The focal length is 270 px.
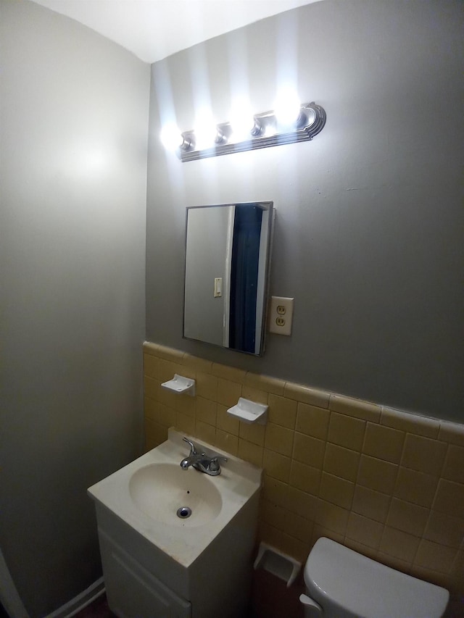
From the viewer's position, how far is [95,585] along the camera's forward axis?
135 cm

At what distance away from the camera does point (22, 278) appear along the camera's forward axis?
939 mm

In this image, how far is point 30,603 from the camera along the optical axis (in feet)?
3.70

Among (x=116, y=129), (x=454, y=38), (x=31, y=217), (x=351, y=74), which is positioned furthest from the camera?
(x=116, y=129)

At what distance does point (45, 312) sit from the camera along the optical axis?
101 centimetres

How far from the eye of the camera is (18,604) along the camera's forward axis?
1.08 meters

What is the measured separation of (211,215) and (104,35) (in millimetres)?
780

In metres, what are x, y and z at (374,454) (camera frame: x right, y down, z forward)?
(0.44, 0.45, 0.84)

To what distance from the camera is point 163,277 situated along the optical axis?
1266mm

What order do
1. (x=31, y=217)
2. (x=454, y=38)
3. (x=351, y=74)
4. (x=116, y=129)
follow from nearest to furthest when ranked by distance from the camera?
(x=454, y=38)
(x=351, y=74)
(x=31, y=217)
(x=116, y=129)

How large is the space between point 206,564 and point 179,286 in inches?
38.5

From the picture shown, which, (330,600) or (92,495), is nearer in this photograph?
(330,600)

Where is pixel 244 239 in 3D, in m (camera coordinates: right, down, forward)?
(0.05, -0.25, 0.99)

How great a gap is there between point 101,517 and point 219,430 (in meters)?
0.52

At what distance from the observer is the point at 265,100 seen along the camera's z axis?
917 millimetres

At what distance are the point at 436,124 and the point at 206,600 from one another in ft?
5.09

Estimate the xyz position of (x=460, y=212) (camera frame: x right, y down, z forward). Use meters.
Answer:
(0.58, -0.24, 0.69)

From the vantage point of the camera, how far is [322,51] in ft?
2.67

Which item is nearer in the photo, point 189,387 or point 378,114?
point 378,114

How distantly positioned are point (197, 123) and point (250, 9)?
0.36 meters

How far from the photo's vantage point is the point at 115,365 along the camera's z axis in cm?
126

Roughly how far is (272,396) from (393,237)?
25.8 inches

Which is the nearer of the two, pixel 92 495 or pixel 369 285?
pixel 369 285
